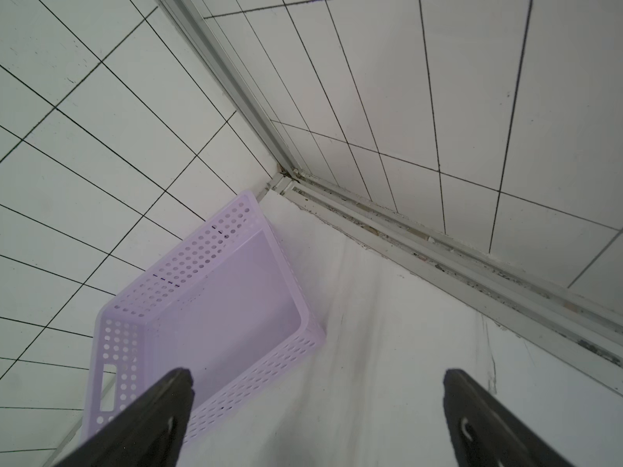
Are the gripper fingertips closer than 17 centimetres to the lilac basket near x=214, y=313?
no
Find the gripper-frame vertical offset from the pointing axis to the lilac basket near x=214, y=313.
22.8 centimetres down
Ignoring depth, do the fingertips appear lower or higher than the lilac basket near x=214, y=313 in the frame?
lower
